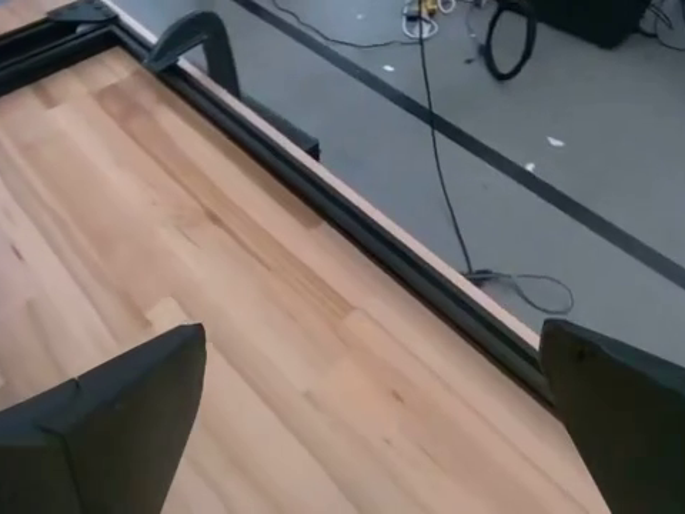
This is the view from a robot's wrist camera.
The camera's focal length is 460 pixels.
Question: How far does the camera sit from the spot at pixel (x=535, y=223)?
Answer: 148.1 cm

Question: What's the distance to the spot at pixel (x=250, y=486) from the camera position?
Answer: 27.4 cm

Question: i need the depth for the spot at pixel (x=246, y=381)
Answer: 31.0 cm

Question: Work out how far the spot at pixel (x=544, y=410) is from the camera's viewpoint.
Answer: 30.0 cm

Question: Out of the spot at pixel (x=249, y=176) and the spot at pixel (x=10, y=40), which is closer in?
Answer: The spot at pixel (x=249, y=176)

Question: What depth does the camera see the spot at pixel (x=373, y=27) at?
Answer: 212.0 cm

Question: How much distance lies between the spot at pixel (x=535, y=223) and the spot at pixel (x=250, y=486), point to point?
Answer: 140.4 cm

